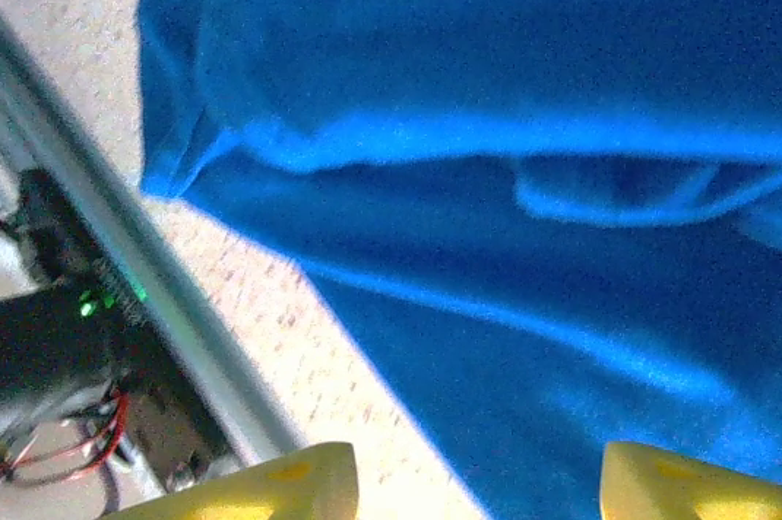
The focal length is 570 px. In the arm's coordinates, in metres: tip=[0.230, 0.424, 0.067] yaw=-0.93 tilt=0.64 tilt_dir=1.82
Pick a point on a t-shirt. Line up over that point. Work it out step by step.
T-shirt: at (585, 193)
Spot straight below the gripper: (598, 366)
Gap right in the picture ≈ 0.001 m
Gap up in the picture ≈ 0.042 m
Picture right, in the arm's axes = (cos(yaw), sin(yaw)) = (cos(-0.93), sin(-0.93)) = (0.598, -0.802)
Picture up, in the arm's axes = (-sin(yaw), cos(yaw)) = (0.802, 0.598)
Move = gap right × picture right + gap up × picture up = 0.001 × (0.598, -0.802) + 0.042 × (0.802, 0.598) = (0.034, 0.024) m
New position = tip + move = (0.230, 0.424) + (0.034, 0.024) = (0.264, 0.448) m
Length of the move = √(0.034² + 0.024²) = 0.042 m
Lined up to begin with (within 0.02 m)? 0.042 ≥ 0.02, so no
